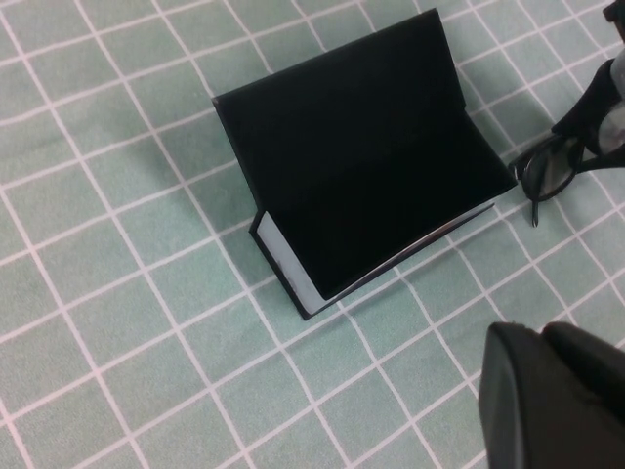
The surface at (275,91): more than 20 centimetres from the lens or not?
yes

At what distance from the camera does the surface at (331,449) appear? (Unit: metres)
about 0.34 metres

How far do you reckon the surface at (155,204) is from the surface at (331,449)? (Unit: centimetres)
about 18 centimetres

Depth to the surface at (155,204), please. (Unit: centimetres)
about 36 centimetres

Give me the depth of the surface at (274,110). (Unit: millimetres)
about 321 millimetres

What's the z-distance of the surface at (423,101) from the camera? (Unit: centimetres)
about 38 centimetres

